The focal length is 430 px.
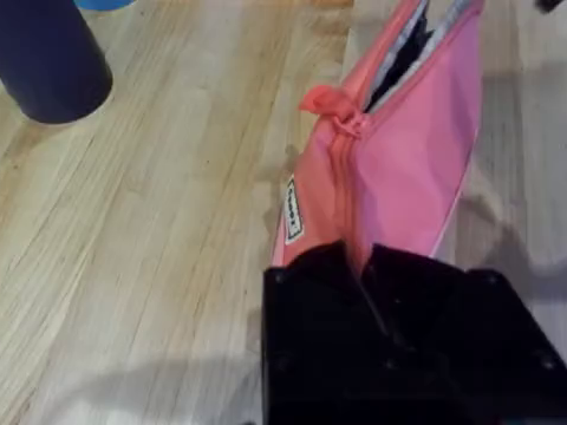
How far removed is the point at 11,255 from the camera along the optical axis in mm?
266

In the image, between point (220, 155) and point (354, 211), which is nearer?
point (354, 211)

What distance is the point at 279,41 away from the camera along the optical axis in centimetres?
35.9

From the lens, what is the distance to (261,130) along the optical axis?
1.044ft

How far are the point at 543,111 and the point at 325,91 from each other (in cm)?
21.2

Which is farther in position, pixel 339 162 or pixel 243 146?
pixel 243 146

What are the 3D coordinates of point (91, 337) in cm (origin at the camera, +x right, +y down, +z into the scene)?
(-11.4, 7.4, 24.7)

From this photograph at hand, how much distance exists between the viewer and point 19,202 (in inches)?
11.14

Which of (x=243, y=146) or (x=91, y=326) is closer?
(x=91, y=326)

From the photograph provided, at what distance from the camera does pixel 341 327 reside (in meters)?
0.137

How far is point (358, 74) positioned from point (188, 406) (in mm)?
199

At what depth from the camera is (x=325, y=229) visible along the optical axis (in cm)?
20.0

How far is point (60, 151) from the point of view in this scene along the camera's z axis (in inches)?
11.90

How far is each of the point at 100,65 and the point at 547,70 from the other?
0.347 meters

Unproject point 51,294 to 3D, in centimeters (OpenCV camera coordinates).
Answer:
(-14.4, 5.1, 25.7)

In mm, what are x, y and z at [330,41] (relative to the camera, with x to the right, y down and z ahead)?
(38, -141, 361)

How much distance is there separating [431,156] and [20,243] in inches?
10.10

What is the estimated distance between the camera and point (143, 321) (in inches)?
9.94

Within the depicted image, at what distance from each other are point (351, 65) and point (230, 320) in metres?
0.222

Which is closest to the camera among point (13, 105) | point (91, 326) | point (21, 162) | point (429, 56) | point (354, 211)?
point (354, 211)

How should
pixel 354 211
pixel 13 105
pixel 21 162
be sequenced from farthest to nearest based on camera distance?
1. pixel 13 105
2. pixel 21 162
3. pixel 354 211

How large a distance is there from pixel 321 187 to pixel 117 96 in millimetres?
207

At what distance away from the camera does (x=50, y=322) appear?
24.9 centimetres
